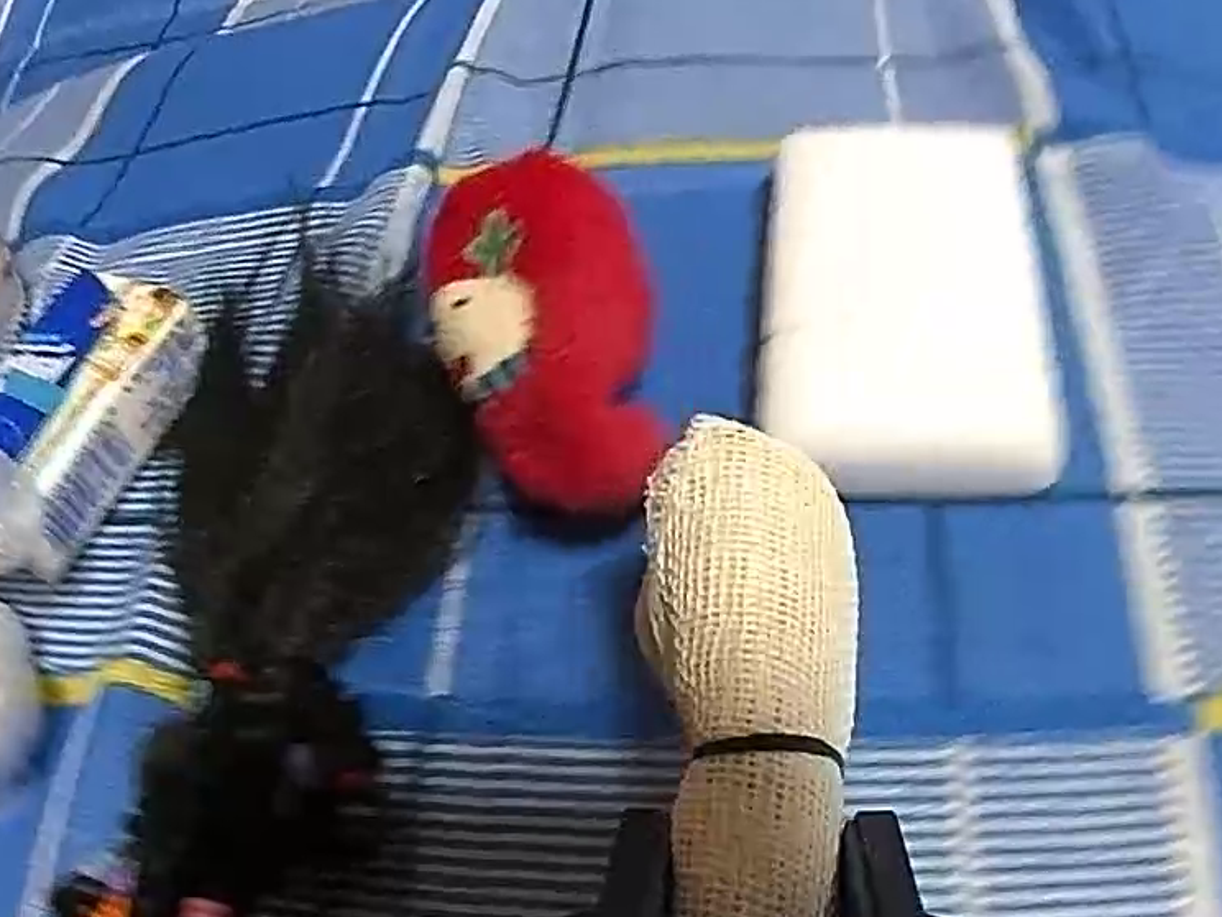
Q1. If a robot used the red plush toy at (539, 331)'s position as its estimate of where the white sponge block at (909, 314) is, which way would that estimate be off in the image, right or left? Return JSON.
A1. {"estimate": "left"}

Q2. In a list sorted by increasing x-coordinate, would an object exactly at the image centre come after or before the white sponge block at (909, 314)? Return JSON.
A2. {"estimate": "before"}

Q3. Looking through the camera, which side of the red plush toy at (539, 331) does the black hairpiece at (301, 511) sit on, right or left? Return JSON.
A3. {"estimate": "left"}

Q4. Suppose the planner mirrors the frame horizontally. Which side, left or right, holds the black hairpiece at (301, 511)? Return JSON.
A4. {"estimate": "right"}

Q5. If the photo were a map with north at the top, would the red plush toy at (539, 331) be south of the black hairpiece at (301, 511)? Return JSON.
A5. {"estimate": "no"}

